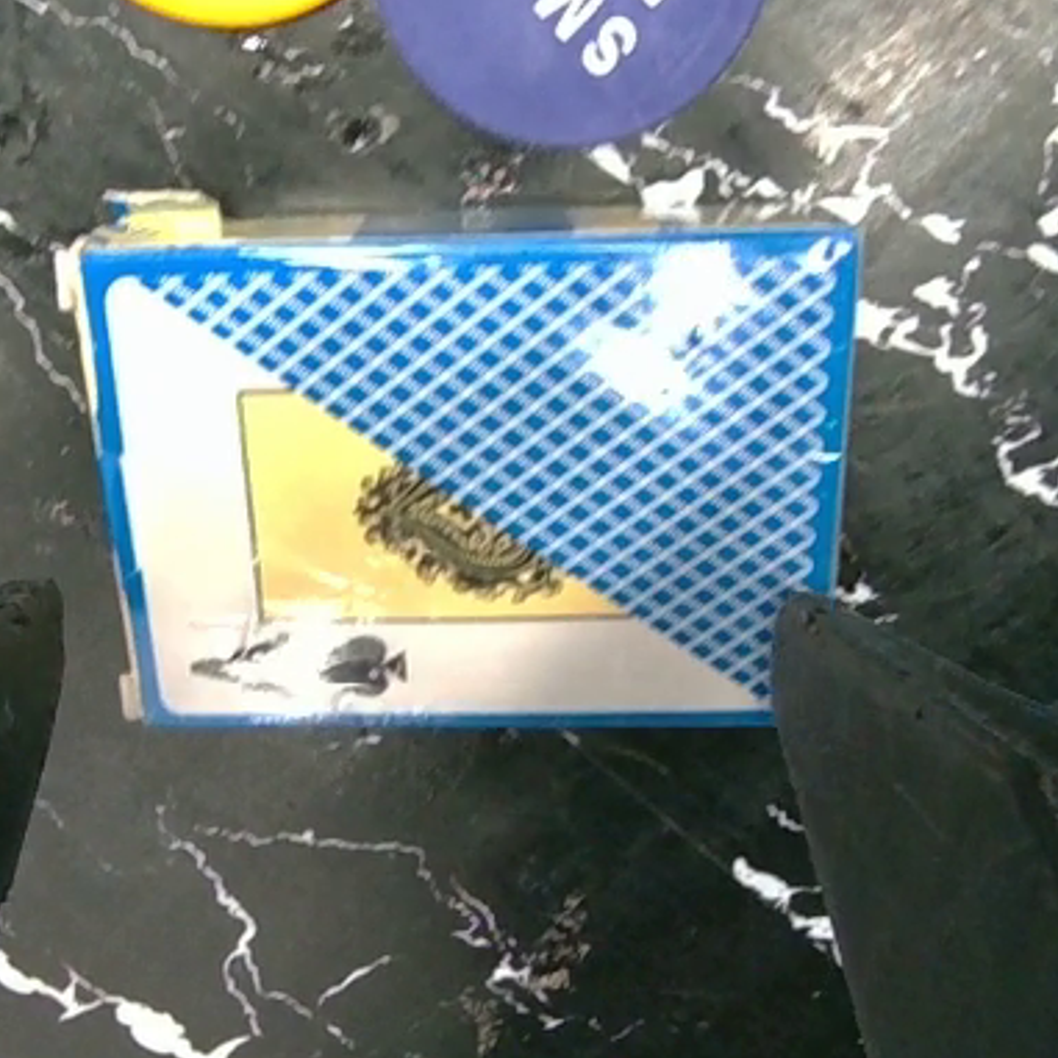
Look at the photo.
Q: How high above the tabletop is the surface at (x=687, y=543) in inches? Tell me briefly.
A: Its height is 1 inch.
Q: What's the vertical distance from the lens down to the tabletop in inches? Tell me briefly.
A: It's 6 inches up.
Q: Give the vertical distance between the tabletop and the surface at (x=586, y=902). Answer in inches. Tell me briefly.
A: It's 0 inches up.
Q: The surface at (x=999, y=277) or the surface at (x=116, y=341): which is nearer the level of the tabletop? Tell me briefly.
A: It's the surface at (x=999, y=277).
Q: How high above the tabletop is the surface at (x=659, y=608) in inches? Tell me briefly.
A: Its height is 1 inch.
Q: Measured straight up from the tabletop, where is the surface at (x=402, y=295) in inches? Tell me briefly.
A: Its height is 1 inch.
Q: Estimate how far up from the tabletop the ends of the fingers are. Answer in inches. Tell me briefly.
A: I'd estimate 1 inch.
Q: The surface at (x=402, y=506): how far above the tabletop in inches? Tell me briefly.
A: It's 1 inch up.
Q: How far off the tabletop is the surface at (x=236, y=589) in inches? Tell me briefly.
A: It's 1 inch up.
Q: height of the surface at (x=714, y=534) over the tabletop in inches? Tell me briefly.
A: Its height is 1 inch.
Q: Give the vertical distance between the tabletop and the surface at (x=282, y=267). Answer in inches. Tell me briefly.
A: Its height is 1 inch.
